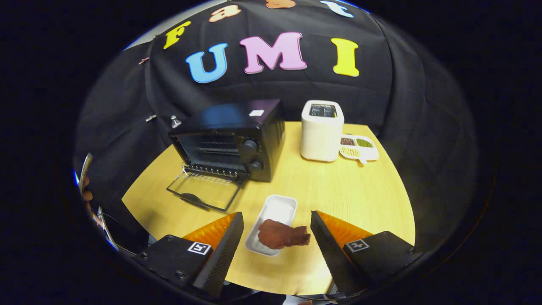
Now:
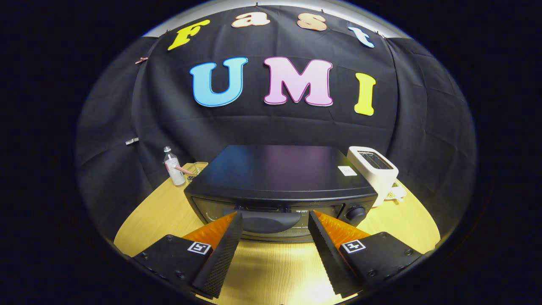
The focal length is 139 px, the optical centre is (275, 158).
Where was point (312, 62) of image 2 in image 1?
[282, 35]
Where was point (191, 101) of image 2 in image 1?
[191, 81]
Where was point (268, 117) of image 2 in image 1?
[251, 83]
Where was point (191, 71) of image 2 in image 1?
[186, 60]
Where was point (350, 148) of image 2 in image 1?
[308, 102]
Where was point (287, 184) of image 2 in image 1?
[210, 124]
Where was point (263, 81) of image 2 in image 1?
[242, 58]
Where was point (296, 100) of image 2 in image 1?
[271, 67]
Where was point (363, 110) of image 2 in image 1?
[345, 71]
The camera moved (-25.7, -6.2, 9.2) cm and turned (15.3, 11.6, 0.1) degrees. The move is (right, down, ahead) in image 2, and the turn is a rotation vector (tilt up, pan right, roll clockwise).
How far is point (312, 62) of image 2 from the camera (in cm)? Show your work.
In image 1: (282, 35)
Lens distortion: too large to triangulate
Estimated depth ≈ 52.6 cm
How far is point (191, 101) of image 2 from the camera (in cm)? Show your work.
In image 1: (191, 81)
Lens distortion: too large to triangulate
Estimated depth ≈ 59.4 cm
